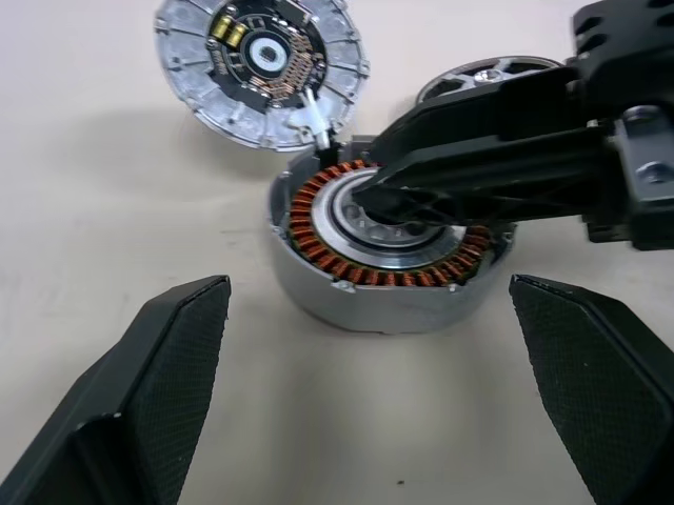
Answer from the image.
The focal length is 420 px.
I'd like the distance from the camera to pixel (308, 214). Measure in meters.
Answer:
0.157 meters from the camera.
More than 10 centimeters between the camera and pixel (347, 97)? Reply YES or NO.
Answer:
YES.
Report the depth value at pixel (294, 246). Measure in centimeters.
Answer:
14.6 centimeters or so.
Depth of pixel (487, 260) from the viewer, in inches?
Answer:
About 5.6 inches.
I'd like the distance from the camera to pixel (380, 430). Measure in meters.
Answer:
Maybe 0.118 meters.
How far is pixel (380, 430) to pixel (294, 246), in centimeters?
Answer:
Best guess: 6.6 centimeters.
